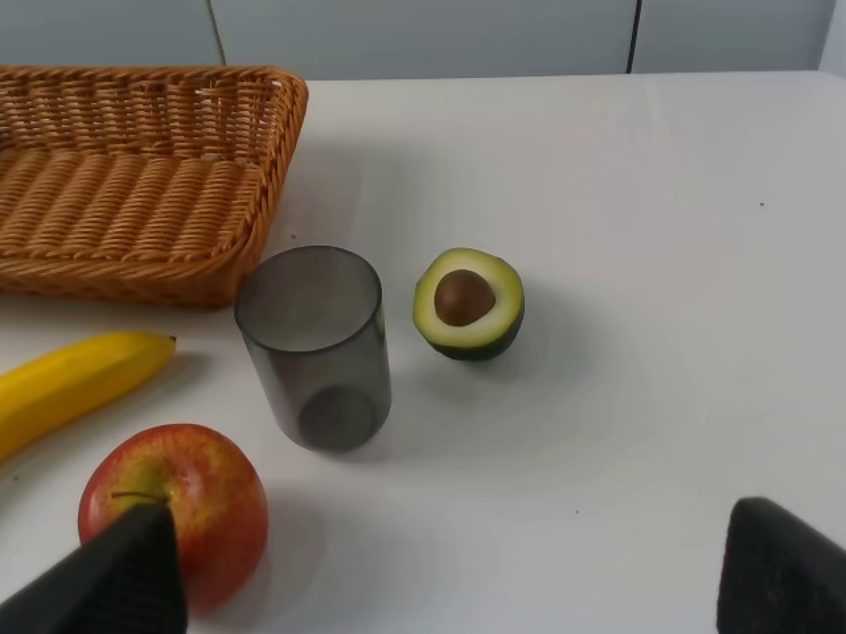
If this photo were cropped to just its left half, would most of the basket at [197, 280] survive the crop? yes
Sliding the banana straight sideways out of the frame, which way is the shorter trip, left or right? left
